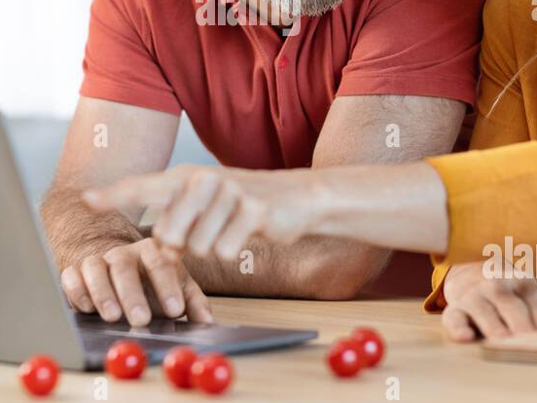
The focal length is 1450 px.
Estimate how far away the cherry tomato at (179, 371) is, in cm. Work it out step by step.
Edge pixels: (179, 347), (180, 389)
Actual span ≈ 2.8 cm
Span in pixels = √((180 - 179)² + (389 - 347)²) = 42 px
Depth = focal length · actual span / span in pixels = 1450 · 2.8 / 42 = 96.7 cm
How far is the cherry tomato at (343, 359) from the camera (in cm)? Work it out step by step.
Edge pixels: (344, 339), (344, 379)
Actual span ≈ 2.7 cm
Span in pixels = 379 - 339 = 40 px
Depth = focal length · actual span / span in pixels = 1450 · 2.7 / 40 = 97.9 cm
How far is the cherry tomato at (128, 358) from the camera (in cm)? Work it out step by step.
Edge pixels: (104, 361), (147, 360)
Actual span ≈ 2.9 cm
Span in pixels = √((147 - 104)² + (361 - 360)²) = 43 px
Depth = focal length · actual span / span in pixels = 1450 · 2.9 / 43 = 97.8 cm
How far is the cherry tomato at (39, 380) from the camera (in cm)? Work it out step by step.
Edge pixels: (39, 356), (39, 398)
Actual span ≈ 2.7 cm
Span in pixels = 398 - 356 = 42 px
Depth = focal length · actual span / span in pixels = 1450 · 2.7 / 42 = 93.2 cm
